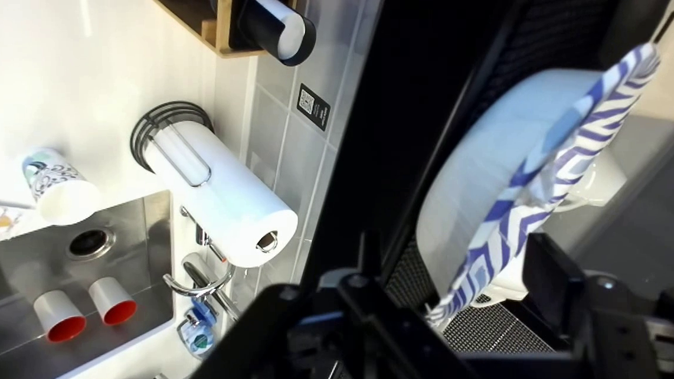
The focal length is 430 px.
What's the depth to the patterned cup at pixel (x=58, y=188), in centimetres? 66.2 centimetres
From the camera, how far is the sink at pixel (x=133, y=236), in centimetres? 124.0 centimetres
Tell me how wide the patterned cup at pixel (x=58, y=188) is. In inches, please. 3.3 inches
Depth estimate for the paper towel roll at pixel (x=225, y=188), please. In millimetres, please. 743 millimetres
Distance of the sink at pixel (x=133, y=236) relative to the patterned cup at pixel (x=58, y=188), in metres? 0.622 metres
